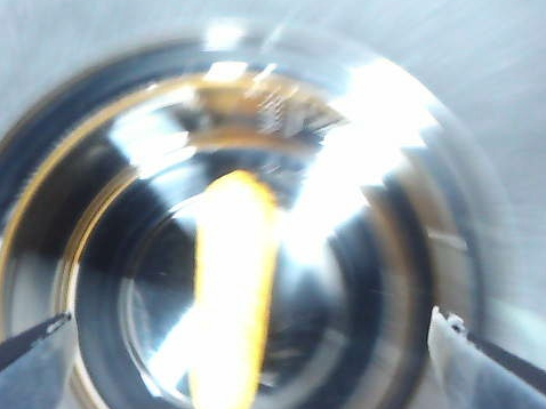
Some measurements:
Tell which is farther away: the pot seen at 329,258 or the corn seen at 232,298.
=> Probably the pot.
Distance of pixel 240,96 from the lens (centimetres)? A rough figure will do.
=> Maybe 26 cm.
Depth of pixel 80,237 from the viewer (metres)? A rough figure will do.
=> Looks like 0.27 m.
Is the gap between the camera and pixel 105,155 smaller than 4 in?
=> nope
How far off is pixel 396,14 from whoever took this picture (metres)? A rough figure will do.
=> 0.38 m from the camera.
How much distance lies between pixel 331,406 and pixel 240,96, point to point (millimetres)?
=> That's roughly 186 mm.
